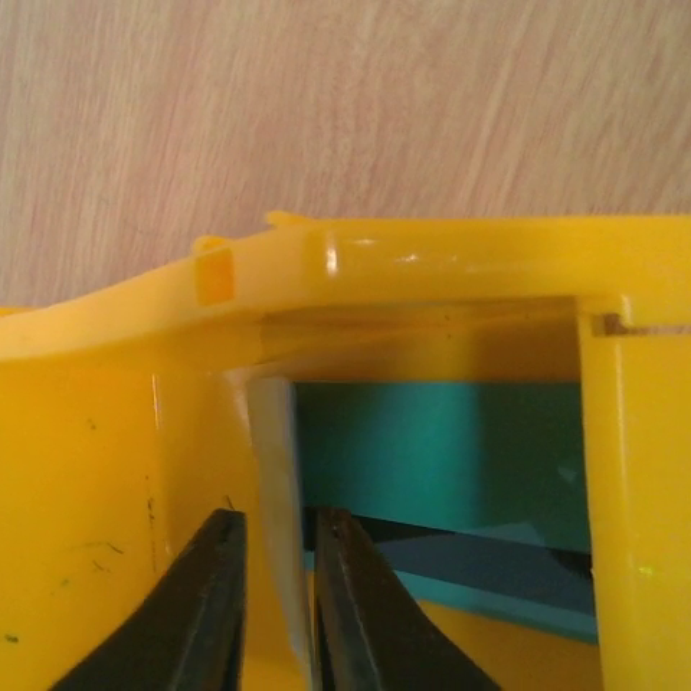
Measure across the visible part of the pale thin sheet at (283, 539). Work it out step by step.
Physical size ≈ 7.9 cm
Edge pixels: (268, 379), (295, 655)
Size in the image = √((295 − 268)² + (655 − 379)²) = 277 px
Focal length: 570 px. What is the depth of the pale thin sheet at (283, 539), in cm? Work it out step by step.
Depth = focal length × physical size / size in the image = 570 × 7.9 / 277 = 16.3 cm
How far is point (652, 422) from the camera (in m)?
0.072
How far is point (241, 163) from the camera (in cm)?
17.7
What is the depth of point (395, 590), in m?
0.070
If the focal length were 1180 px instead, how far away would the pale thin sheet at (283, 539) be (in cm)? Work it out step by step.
Depth = focal length × physical size / size in the image = 1180 × 7.9 / 277 = 33.7 cm
